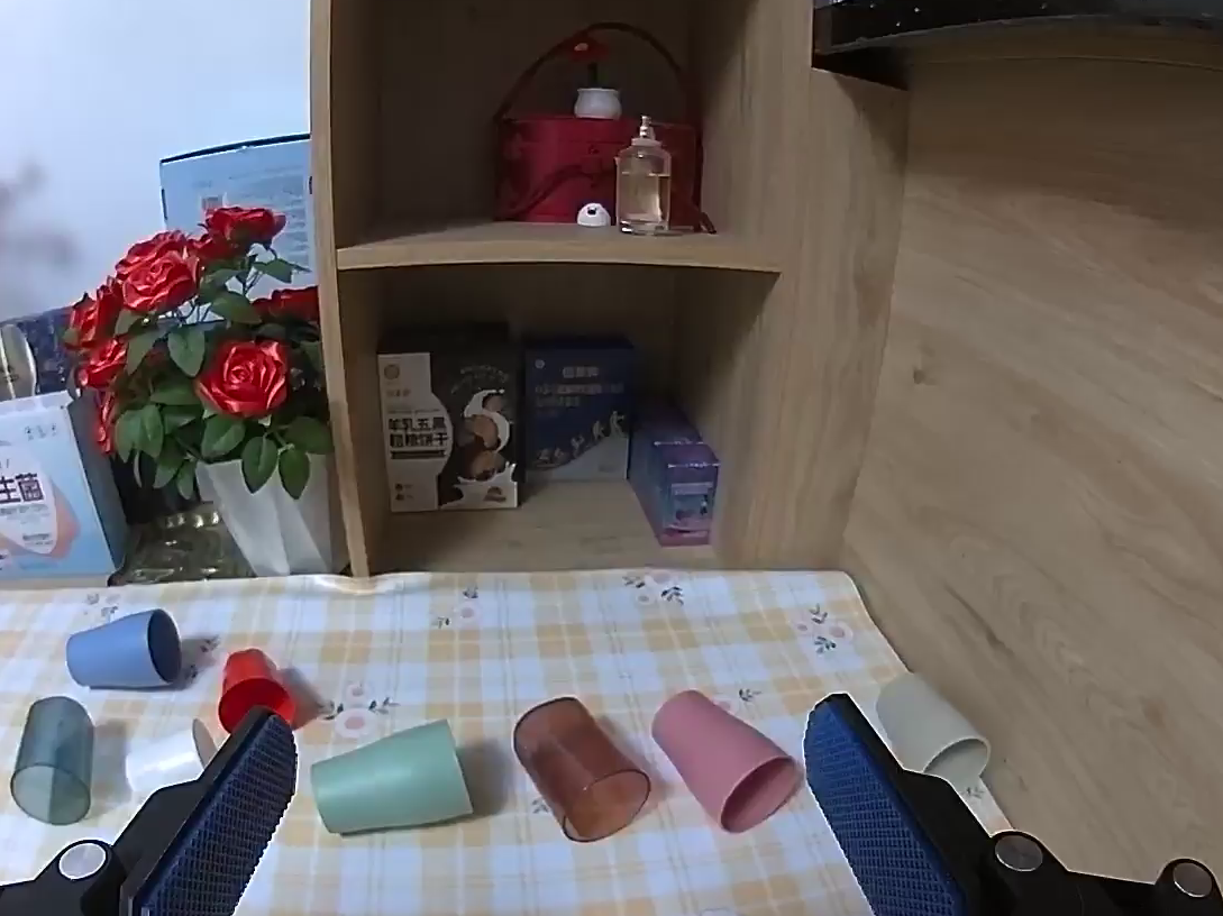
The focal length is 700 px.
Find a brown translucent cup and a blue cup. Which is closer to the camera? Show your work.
Brown translucent cup: pixel (595, 791), depth ≈ 48.5 cm
Blue cup: pixel (134, 649), depth ≈ 54.6 cm
Comparison: 48.5 < 54.6
Closer to the camera: brown translucent cup
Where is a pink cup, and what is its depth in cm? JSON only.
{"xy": [726, 760], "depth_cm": 46.3}
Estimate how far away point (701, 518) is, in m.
0.854
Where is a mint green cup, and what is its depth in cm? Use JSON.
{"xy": [408, 780], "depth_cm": 44.9}
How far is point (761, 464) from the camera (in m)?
0.711
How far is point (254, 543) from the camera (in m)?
0.724
